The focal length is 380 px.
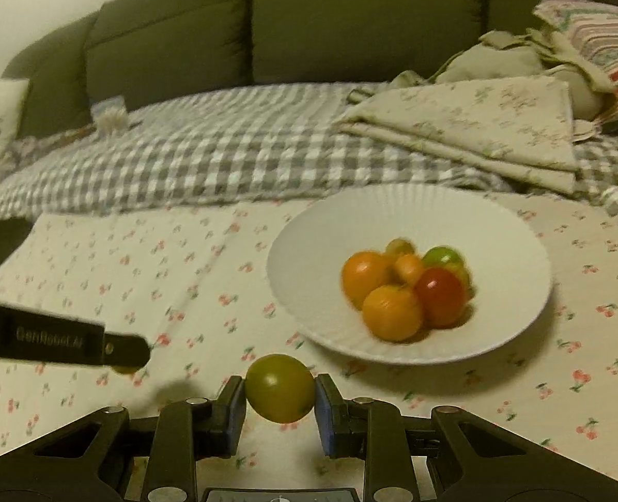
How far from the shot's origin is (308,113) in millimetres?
572

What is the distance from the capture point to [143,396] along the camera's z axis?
9.39 inches

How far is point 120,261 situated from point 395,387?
329mm

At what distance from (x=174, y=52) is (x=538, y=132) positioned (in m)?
0.921

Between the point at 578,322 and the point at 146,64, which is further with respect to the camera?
the point at 146,64

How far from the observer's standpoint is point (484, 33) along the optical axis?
2.332ft

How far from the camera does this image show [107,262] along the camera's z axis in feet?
1.323

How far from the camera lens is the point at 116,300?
0.339 m

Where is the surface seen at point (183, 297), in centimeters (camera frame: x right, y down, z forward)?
(-11.0, 4.0, 32.5)

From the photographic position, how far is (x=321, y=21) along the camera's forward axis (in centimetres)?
81.1

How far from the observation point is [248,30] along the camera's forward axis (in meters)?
0.896

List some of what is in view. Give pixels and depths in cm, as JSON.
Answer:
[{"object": "plate", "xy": [513, 327], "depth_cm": 20.1}, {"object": "green fruit", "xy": [279, 388], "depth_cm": 12.0}, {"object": "cherry-print cloth", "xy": [157, 286], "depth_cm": 34.5}]

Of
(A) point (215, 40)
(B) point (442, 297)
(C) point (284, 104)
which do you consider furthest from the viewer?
(A) point (215, 40)

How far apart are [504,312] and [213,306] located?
0.224 metres

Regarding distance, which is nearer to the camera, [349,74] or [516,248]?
[516,248]

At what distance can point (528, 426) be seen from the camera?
180mm

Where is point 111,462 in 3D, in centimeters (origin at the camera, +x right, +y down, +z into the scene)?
(-4.0, 4.2, 6.2)

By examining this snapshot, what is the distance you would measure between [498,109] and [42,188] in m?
0.740
